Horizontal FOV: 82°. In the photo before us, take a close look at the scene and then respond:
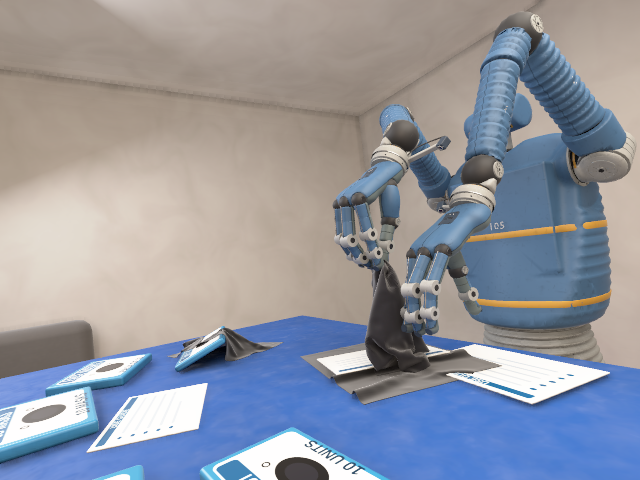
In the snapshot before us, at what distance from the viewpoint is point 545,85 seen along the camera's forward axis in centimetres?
94.0

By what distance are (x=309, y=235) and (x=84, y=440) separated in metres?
3.053

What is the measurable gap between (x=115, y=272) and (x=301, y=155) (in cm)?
194.1

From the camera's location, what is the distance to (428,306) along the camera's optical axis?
629mm

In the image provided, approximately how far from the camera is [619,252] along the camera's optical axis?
2140mm

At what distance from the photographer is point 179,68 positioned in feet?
8.847

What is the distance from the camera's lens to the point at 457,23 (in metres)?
2.538

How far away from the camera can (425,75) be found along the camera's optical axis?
3237mm

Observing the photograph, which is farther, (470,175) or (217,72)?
(217,72)

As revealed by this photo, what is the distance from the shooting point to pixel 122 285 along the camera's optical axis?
270.2 centimetres

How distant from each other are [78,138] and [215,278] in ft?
4.700

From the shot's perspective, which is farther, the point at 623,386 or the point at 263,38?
the point at 263,38

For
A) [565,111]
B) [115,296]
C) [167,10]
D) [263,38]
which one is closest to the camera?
[565,111]

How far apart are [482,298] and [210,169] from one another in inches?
99.23

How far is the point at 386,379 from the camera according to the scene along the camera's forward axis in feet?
2.092

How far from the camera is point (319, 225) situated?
365.0 centimetres

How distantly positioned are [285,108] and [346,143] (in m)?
0.758

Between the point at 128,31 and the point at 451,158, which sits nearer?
the point at 128,31

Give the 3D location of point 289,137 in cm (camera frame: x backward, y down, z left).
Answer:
(-357.0, -100.0, 29.8)

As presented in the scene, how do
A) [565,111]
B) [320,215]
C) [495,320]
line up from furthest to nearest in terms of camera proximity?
[320,215] → [495,320] → [565,111]

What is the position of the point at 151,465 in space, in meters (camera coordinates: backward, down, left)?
(-0.460, 0.283, 0.212)

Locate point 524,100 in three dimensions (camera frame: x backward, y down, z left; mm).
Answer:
(-1220, -465, -682)

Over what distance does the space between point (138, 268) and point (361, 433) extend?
106.24 inches
